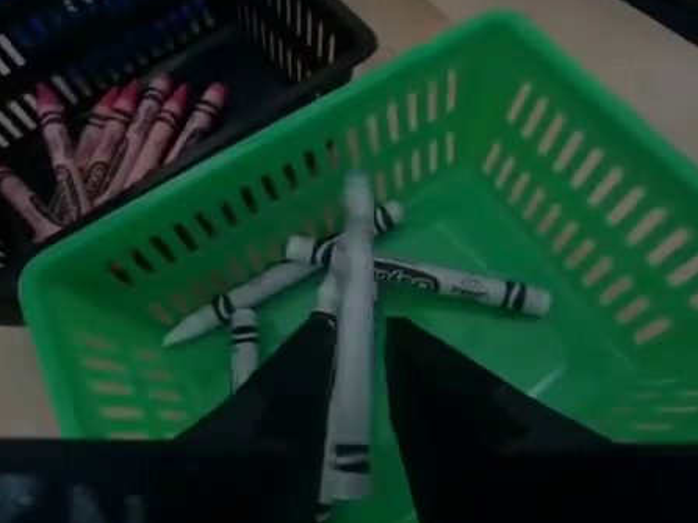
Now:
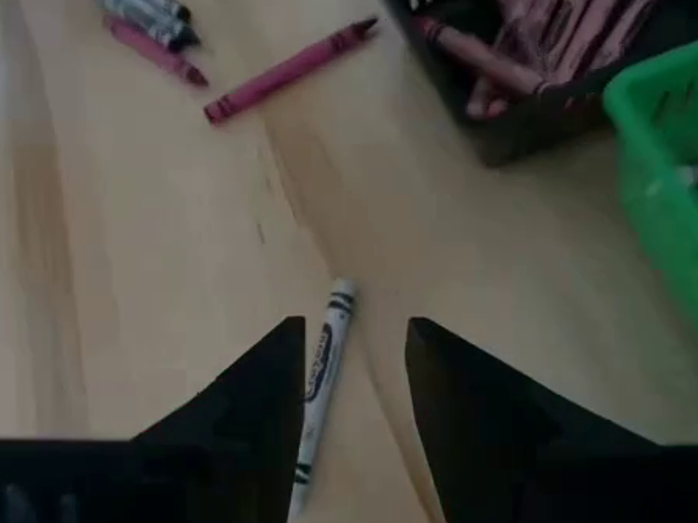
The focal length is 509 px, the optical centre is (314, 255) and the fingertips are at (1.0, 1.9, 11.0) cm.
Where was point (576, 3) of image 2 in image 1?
[132, 138]
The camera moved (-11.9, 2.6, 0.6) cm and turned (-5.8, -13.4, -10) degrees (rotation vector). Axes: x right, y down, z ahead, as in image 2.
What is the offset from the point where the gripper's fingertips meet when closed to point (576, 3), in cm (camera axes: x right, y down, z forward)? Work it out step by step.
Match in image 1: (132, 138)
Lens distortion: small
Corrected for the turn = (132, 138) rotated by (5.8, 13.4, 10) degrees = (281, 70)
Shift in x = 281 - 576 = -295 px
Pixels from centre = 281 - 314 = -33 px
Depth = (focal length * move right - pixels from centre * move ahead) / shift = (509 * (-11.9) - (-33) * 0.6) / (-295) = (-6057.1 - (-19.8)) / (-295) = -6037.3 / (-295) = 20.5 cm
Right of the camera ~ 10.7 cm
Down from the camera ~ -10.3 cm
From the fingertips = (right, down, depth) - fingertips = (10.7, -10.3, 20.5) - (1.0, 1.9, 11.0) = (9.7, -12.2, 9.5) cm
Between the fingers? no
